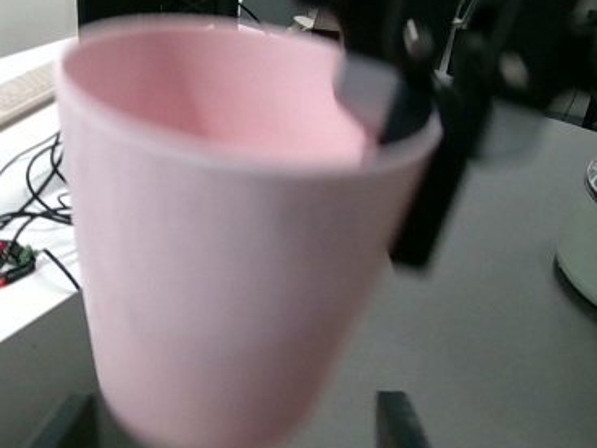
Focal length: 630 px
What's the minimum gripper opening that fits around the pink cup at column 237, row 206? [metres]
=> approx. 0.072 m
